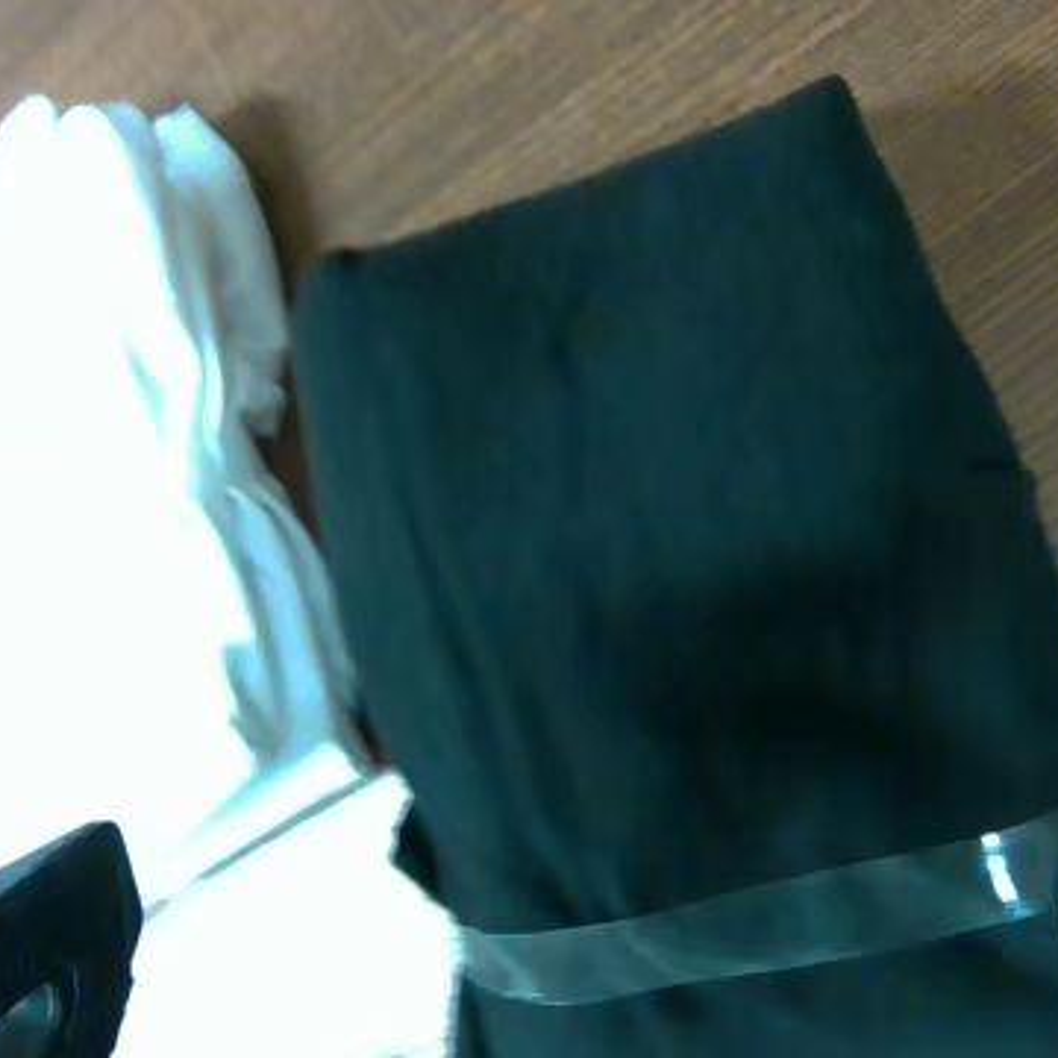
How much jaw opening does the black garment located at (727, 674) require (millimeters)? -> My estimate is 100 mm.
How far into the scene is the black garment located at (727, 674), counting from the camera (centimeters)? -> 13.1 cm.
